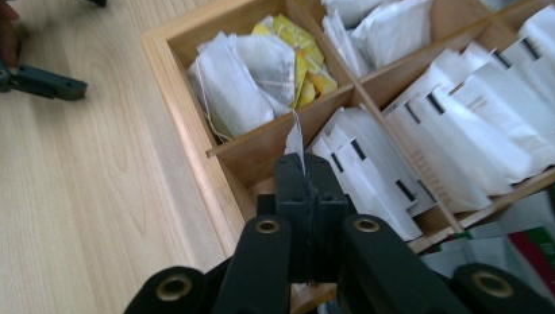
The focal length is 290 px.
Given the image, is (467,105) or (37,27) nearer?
(467,105)

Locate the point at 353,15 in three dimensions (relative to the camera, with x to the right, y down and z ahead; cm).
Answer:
(4.2, -7.9, 16.3)

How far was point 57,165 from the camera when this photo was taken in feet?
0.71

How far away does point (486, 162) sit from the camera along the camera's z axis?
111 millimetres

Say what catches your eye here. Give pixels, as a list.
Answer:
- white tea bag (295, 138)

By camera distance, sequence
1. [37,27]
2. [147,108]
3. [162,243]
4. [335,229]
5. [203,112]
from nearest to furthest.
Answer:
1. [335,229]
2. [203,112]
3. [162,243]
4. [147,108]
5. [37,27]

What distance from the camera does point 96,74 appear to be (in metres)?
0.24

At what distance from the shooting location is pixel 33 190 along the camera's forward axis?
8.33 inches

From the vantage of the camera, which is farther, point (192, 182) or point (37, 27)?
point (37, 27)

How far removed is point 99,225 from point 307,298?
17.4 centimetres

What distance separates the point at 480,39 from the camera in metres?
0.14

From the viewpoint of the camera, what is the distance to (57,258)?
0.19 meters

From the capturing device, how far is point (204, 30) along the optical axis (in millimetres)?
150

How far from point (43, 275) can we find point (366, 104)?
22.6 cm

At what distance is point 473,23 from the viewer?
131 mm

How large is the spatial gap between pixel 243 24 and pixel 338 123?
0.07 meters

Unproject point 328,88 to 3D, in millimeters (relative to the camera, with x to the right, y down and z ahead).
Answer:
(25, -33, 142)

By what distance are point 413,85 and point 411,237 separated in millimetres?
77
